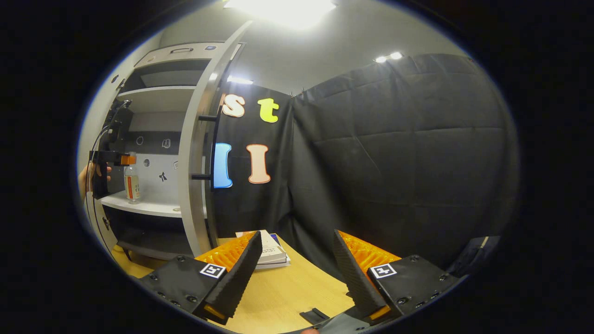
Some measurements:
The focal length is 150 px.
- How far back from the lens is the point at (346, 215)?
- 0.787 m
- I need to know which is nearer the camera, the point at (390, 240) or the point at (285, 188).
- The point at (390, 240)
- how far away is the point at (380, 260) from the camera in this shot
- 0.078 m
